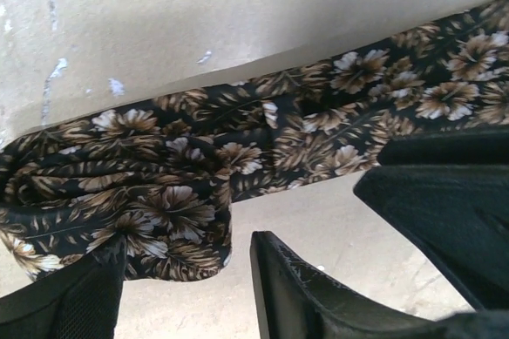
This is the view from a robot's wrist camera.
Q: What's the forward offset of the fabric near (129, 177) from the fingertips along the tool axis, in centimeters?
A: 1.2 centimeters
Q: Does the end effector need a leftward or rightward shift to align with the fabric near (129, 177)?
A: left
